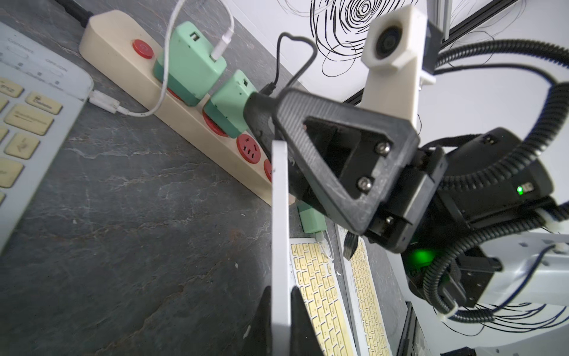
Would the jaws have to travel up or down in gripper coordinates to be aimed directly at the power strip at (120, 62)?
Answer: up
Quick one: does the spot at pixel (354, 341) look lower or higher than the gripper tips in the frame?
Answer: lower
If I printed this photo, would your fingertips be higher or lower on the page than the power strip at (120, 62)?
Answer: lower
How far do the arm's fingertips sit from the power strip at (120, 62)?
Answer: 19.9 cm
